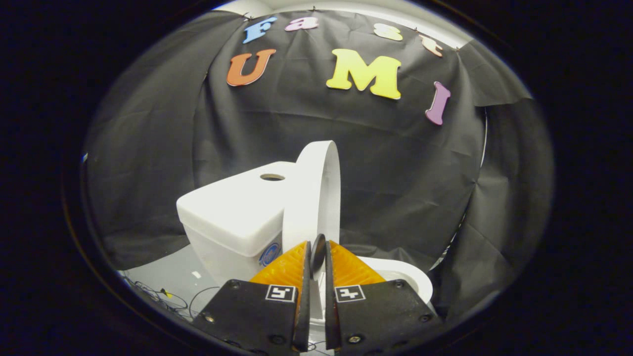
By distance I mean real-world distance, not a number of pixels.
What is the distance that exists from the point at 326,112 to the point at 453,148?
32.31 inches

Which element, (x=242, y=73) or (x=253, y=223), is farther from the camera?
(x=242, y=73)

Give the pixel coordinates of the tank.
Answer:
[237, 212]

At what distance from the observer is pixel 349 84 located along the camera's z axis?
69.3cm

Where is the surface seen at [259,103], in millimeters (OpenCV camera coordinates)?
(-357, -520, 778)

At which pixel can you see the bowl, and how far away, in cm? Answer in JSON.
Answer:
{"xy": [405, 276], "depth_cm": 41.0}

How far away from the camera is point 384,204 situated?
3.066 ft

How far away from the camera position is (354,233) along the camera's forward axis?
3.397 feet

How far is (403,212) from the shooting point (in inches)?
36.33

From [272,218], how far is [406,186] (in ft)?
3.011

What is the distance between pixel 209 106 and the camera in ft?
2.528

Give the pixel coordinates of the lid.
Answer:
(316, 193)

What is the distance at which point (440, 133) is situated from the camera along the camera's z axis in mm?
719

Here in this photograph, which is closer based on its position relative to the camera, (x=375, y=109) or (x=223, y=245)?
(x=223, y=245)

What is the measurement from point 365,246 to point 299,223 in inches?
43.65

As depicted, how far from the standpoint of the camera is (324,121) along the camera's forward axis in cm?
80.1

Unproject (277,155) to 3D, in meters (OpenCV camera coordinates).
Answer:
(-0.253, -0.166, 0.892)

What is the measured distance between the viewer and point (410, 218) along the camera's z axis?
3.000ft

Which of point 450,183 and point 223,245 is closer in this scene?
point 223,245

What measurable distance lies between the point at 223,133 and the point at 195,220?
0.938m
